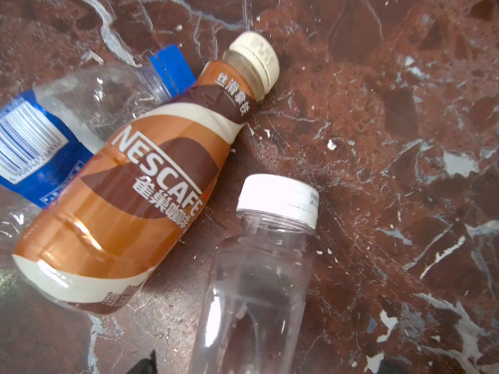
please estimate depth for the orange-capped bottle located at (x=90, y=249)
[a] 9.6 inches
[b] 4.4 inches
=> b
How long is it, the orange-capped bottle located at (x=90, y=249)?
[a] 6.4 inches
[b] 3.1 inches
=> a
